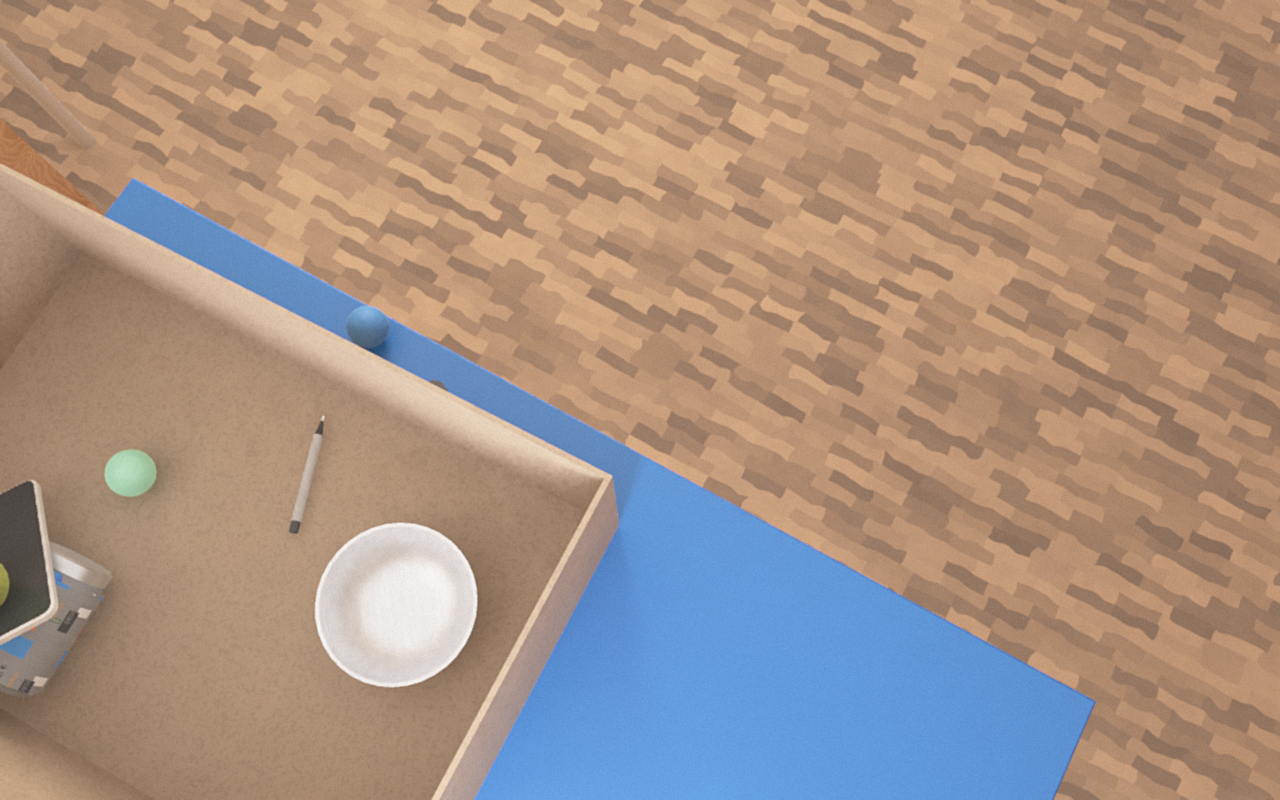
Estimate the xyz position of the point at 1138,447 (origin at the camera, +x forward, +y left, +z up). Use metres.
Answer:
(1.914, -0.865, -0.082)

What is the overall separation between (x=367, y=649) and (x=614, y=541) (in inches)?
9.39

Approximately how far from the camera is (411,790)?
0.952 meters

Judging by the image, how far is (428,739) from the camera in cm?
96.3

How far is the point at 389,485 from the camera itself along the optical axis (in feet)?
3.361

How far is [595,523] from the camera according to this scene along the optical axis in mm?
843

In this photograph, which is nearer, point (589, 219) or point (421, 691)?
point (421, 691)

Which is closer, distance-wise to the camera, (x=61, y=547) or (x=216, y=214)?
(x=61, y=547)

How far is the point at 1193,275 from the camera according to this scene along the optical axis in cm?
200.0

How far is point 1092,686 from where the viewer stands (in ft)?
5.923

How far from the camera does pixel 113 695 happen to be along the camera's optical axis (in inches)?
38.36

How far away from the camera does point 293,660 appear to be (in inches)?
38.66

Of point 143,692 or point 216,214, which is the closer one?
point 143,692

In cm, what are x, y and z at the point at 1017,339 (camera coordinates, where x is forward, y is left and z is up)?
(196.8, -67.4, 10.8)

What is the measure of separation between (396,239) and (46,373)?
3.327ft

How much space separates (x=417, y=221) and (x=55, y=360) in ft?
3.379

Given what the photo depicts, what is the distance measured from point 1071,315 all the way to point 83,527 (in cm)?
163.1
